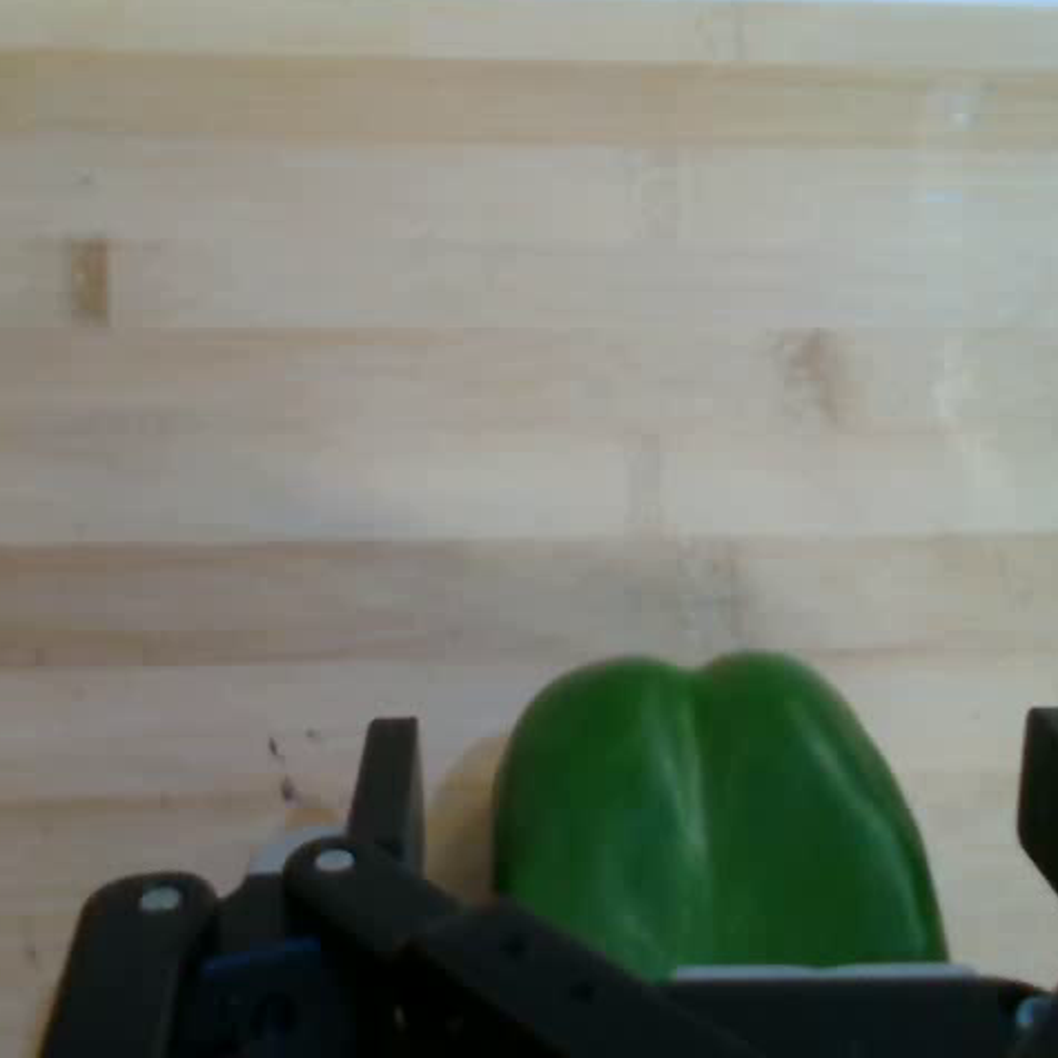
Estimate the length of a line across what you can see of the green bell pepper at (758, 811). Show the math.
Actual span ≈ 6.0 cm
Endpoints: (493, 827), (904, 803)
Apparent span = √((904 - 493)² + (827 - 803)²) = 412 px
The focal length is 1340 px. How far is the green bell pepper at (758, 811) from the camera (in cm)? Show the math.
Depth = focal length · actual span / apparent span = 1340 · 6.0 / 412 = 19.5 cm
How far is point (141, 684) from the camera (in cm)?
25.4
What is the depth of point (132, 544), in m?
0.265
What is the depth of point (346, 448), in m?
0.278
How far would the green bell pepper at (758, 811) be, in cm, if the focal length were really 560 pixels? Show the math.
Depth = focal length · actual span / apparent span = 560 · 6.0 / 412 = 8.2 cm
